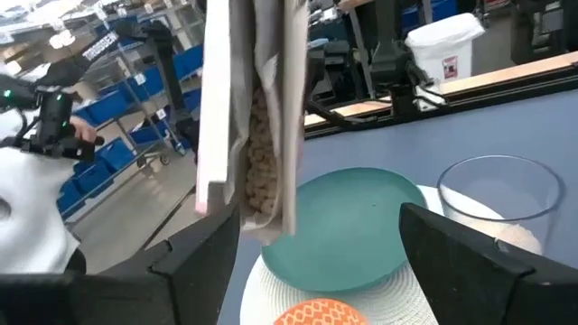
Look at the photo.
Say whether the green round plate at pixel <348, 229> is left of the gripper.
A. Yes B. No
B. No
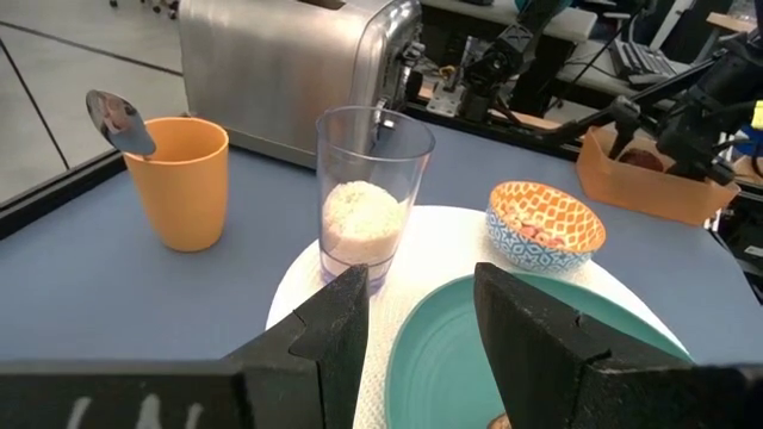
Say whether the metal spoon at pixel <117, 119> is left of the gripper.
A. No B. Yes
B. Yes
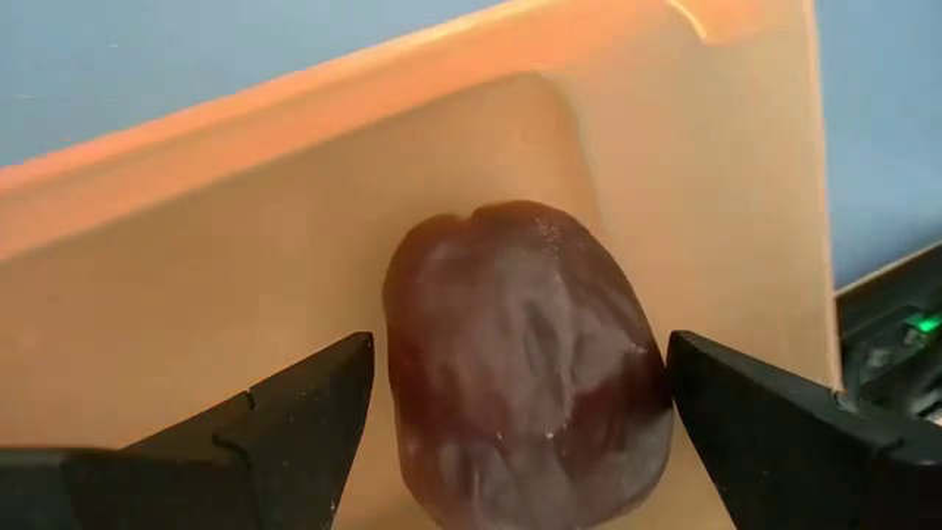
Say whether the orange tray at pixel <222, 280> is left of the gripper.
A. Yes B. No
A. Yes
